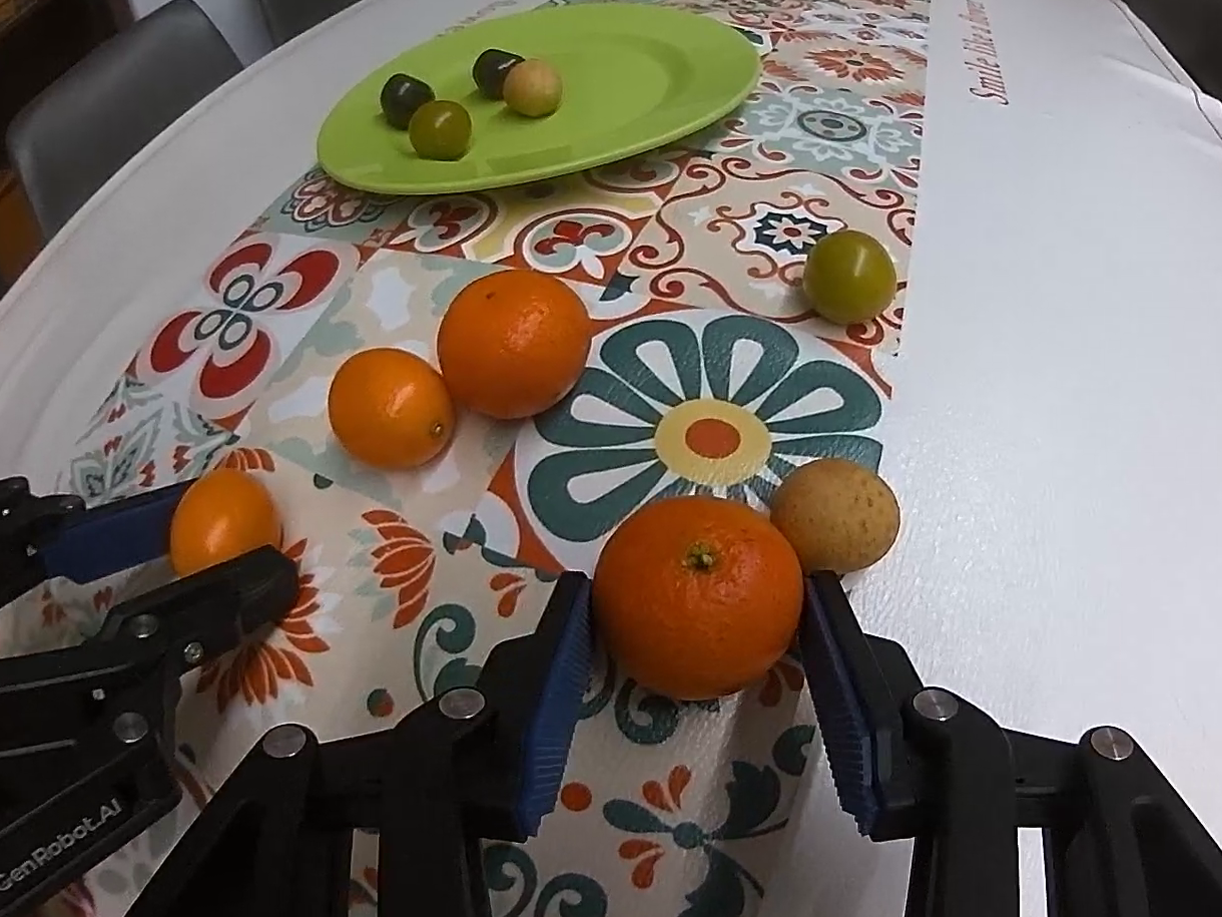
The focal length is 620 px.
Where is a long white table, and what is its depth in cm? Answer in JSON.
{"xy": [1140, 332], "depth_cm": 18.5}
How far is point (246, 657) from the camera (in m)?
0.119
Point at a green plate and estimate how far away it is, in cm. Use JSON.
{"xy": [649, 81], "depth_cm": 27.2}
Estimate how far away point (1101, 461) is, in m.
0.153
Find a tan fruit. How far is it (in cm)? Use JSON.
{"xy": [836, 515], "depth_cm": 12.1}
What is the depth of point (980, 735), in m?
0.067
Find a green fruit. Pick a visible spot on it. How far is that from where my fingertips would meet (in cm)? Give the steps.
Where the fingertips would meet: pixel (702, 590), depth ≈ 12.9 cm
Green fruit: pixel (849, 275), depth ≈ 16.7 cm
Ahead = object depth - fingertip depth = 16.7 - 12.9 = 3.8 cm
Right of the fingertips ≈ 4.2 cm
Down from the fingertips ≈ -7.7 cm
Total distance = √(ahead² + right² + down²) = √(3.8² + 4.2² + (-7.7)²) = 9.6 cm
